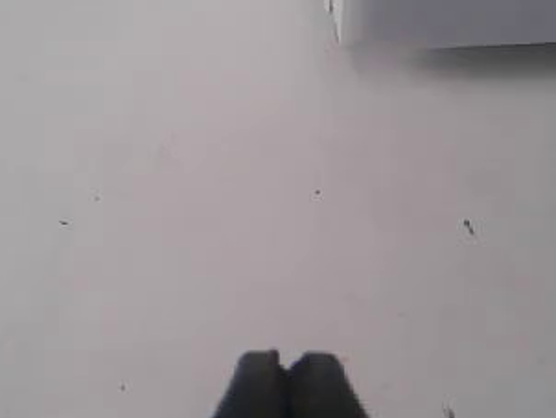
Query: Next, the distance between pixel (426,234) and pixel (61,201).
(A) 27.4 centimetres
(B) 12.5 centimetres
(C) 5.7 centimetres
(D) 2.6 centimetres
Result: (B) 12.5 centimetres
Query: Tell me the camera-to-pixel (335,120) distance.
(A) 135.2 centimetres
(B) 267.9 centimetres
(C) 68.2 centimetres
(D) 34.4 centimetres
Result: (D) 34.4 centimetres
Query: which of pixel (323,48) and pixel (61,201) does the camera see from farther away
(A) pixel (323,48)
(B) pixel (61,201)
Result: (A) pixel (323,48)
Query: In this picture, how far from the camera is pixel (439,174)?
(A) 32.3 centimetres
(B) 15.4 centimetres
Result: (A) 32.3 centimetres
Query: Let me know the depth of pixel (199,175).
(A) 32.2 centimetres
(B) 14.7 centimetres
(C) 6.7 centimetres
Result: (A) 32.2 centimetres
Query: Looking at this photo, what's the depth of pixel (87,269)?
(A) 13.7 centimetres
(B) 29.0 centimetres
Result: (B) 29.0 centimetres
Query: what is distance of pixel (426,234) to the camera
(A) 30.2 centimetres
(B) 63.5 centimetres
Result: (A) 30.2 centimetres
